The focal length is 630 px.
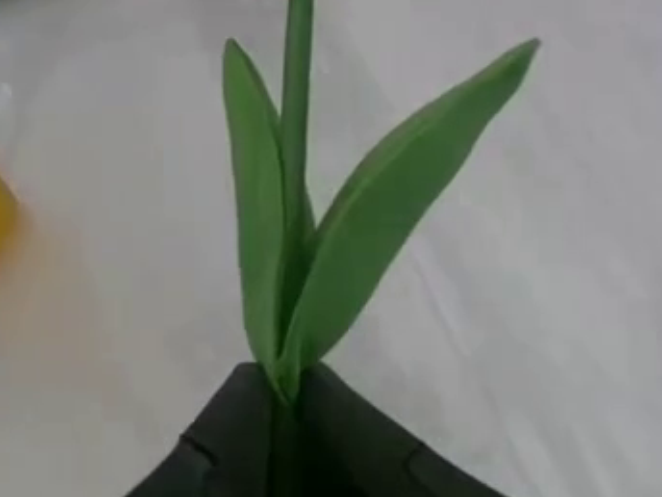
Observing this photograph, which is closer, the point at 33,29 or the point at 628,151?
the point at 628,151

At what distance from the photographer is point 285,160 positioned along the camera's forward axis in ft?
0.348

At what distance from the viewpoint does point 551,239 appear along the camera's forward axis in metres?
0.214

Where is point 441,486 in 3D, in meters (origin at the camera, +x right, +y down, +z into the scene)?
(0.011, 0.025, 0.065)

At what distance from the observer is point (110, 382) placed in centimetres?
21.1

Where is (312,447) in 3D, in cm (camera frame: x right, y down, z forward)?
(-0.3, 2.7, 8.4)

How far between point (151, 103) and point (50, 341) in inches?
5.33

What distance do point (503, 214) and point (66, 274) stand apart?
0.171 m

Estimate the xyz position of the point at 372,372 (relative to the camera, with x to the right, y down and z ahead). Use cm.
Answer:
(1.2, 3.9, 19.7)

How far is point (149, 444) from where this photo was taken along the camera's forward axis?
194mm

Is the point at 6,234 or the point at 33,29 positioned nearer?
the point at 6,234

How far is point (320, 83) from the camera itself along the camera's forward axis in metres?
0.285

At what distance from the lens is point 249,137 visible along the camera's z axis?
4.29 inches

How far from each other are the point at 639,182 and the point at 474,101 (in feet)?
0.445

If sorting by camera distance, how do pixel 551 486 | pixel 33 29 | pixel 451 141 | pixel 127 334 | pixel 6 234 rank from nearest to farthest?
pixel 451 141 → pixel 551 486 → pixel 127 334 → pixel 6 234 → pixel 33 29

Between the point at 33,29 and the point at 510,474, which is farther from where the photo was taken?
the point at 33,29

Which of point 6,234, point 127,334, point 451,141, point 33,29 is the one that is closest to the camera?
point 451,141

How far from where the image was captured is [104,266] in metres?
0.245

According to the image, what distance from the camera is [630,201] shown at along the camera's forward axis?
218mm

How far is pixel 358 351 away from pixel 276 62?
0.161m

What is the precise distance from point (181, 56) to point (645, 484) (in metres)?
0.273

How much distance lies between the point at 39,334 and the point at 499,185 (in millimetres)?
182

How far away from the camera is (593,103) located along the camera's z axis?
0.246 metres
